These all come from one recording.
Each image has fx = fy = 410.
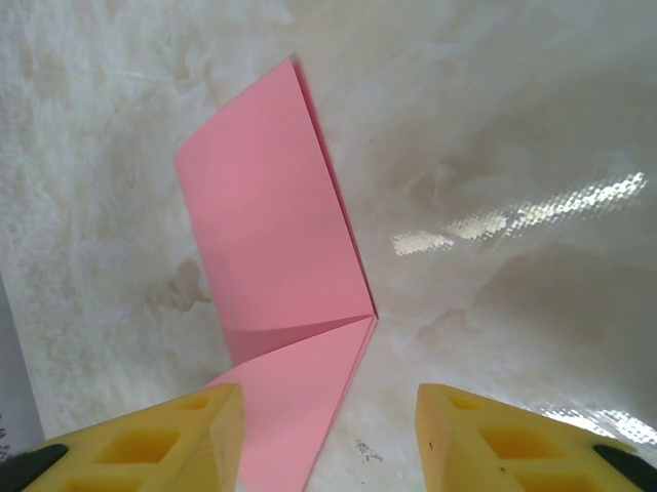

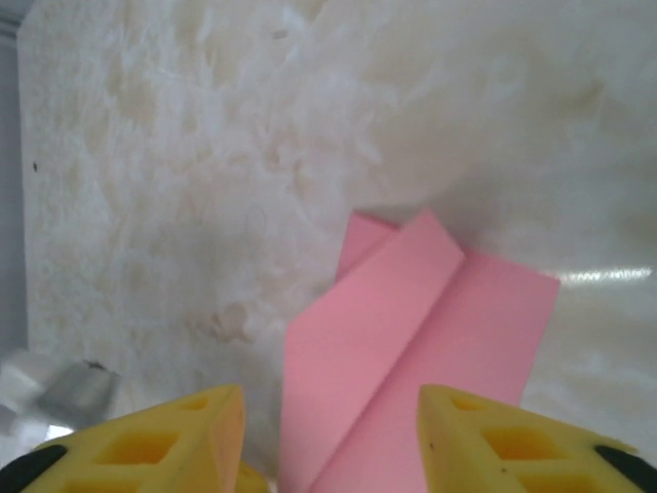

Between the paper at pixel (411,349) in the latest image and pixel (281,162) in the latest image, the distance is 123 mm.
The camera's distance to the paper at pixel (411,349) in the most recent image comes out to 177 mm.
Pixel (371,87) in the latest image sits 189 mm from the camera.
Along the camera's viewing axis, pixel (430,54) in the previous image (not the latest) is 113 mm out.
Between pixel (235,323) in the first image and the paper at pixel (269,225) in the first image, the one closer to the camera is the paper at pixel (269,225) in the first image.
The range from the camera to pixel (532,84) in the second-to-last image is 98 mm.
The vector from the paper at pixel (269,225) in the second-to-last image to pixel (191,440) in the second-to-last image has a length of 111 mm.
